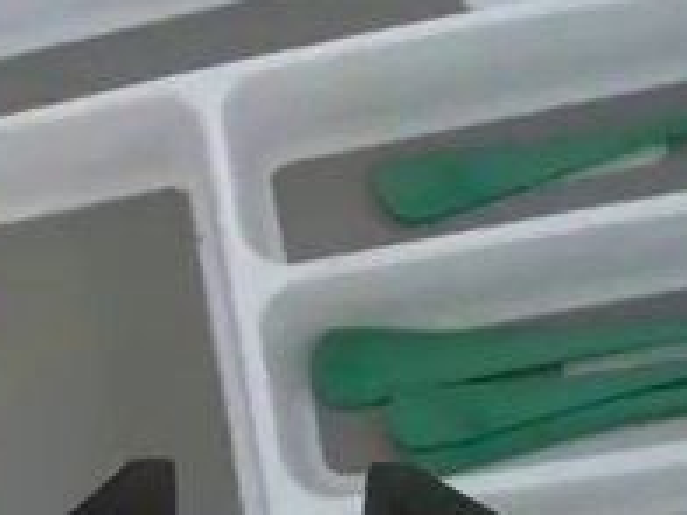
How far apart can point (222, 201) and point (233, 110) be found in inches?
1.14

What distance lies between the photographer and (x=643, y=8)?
321 mm

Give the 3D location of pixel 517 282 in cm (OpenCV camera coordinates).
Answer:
(4.3, 0.7, 31.2)

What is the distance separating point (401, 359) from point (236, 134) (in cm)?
7.6

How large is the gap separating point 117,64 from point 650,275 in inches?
6.58

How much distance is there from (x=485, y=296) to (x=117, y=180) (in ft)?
0.365

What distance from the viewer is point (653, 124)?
13.35 inches

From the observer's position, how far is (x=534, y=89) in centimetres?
34.0

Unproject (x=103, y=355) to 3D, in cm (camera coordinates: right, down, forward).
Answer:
(-7.0, 2.9, 32.4)

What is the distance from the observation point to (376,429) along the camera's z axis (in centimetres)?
31.4

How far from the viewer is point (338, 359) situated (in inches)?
12.46

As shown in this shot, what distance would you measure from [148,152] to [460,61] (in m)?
0.090

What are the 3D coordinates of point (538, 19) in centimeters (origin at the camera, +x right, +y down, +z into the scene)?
(4.9, -6.2, 31.5)

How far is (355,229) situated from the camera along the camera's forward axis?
33.3cm

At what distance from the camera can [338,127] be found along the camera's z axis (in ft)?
1.105

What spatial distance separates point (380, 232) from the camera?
332 millimetres

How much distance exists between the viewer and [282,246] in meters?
0.331

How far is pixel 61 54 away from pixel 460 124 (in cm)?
12.5
